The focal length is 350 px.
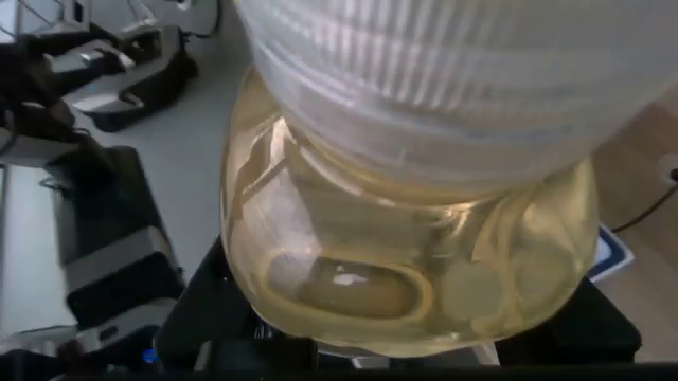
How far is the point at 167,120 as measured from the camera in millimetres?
1819

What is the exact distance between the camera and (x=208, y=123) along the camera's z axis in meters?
1.749

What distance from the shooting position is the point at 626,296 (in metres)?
0.459

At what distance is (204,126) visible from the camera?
5.708 ft

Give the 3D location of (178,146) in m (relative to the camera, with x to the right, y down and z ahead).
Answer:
(-0.792, -0.213, 1.702)

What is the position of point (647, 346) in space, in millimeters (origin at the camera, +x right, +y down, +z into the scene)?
(381, 194, 424)

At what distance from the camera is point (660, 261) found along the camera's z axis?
476mm

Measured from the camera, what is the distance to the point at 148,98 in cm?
178.0

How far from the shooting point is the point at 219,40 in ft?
6.875

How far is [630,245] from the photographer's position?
494mm

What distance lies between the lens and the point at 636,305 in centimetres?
45.2

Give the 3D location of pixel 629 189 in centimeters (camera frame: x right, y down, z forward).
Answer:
(45.5, 0.1, 53.7)
